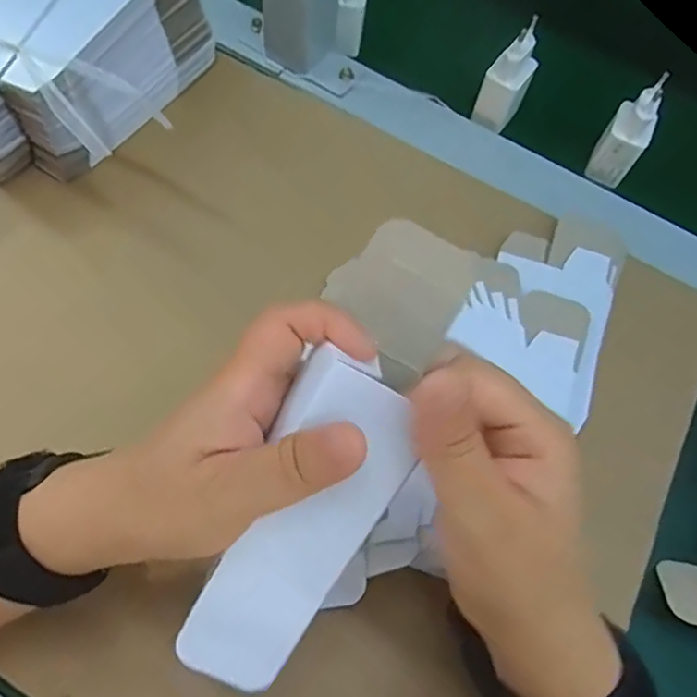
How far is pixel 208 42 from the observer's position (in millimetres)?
431

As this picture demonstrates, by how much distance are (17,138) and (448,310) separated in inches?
11.94

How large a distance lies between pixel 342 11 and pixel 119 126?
19.1 cm

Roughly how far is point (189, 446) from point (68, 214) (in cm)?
26.2

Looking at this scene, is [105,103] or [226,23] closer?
[105,103]

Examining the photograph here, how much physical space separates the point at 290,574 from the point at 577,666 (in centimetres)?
10.2

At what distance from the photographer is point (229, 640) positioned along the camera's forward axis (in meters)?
0.223

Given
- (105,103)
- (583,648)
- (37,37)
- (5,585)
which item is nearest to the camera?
(583,648)

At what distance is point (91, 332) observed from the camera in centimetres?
40.2

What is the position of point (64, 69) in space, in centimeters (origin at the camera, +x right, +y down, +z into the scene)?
(-15.7, -15.4, 32.7)

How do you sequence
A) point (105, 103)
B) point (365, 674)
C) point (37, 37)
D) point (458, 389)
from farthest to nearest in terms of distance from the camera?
point (105, 103) > point (37, 37) > point (365, 674) > point (458, 389)

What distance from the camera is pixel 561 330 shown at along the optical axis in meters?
0.359

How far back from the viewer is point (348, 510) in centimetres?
21.2

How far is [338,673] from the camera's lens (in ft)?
0.976

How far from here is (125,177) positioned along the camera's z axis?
40.4cm

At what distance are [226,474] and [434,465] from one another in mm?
67

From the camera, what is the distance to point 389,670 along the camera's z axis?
29.3 cm

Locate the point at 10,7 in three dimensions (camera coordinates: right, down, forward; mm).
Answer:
(-192, -194, 337)

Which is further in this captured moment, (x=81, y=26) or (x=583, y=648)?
(x=81, y=26)

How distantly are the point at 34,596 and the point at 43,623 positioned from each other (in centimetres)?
7.0

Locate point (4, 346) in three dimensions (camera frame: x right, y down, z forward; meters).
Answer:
(-0.218, -0.001, 0.377)

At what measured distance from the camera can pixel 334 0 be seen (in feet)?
1.394
